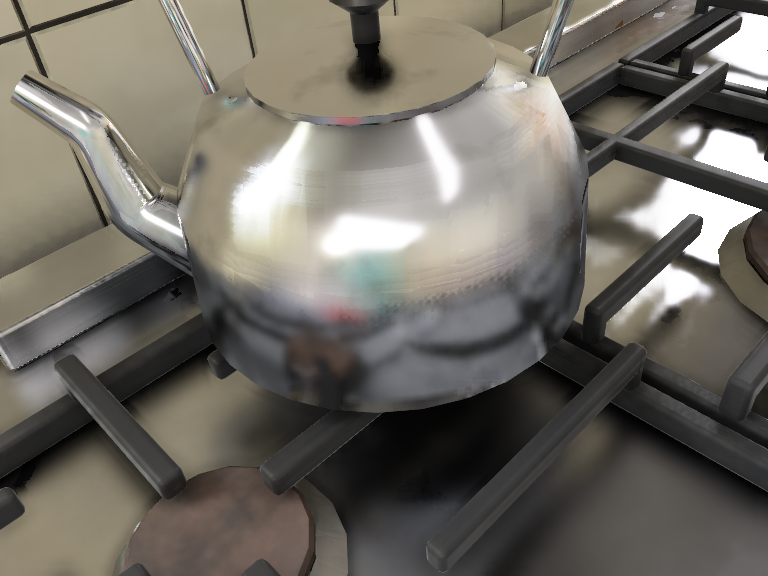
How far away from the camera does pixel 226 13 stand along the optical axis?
505 mm

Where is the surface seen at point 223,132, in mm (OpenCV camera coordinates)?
(-65, -63, 285)

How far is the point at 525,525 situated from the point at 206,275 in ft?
0.578

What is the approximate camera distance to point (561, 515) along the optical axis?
1.017 feet

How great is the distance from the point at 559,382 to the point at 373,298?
5.97 inches

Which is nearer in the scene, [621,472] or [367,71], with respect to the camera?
[367,71]

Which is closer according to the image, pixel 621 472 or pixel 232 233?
pixel 232 233

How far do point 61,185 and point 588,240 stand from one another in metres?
0.354

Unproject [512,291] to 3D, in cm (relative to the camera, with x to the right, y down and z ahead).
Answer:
(5.1, 0.1, 27.8)

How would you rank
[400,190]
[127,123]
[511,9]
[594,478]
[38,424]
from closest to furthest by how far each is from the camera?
[400,190], [594,478], [38,424], [127,123], [511,9]

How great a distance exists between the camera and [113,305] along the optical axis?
1.434ft

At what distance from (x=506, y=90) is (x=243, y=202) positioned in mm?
115

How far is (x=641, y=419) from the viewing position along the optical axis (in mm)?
342

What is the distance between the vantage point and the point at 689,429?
321 mm

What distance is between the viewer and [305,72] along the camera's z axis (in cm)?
28.4

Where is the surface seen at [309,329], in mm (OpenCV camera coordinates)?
(-29, 16, 276)

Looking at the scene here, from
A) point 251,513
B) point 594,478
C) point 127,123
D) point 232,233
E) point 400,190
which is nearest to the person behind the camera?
point 400,190

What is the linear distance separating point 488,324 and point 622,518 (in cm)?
10.9

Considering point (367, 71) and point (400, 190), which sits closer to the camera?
point (400, 190)

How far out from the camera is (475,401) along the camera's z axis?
36.4cm

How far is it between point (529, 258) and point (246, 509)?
0.160 meters

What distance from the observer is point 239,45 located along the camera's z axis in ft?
1.717

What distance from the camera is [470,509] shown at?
271 millimetres
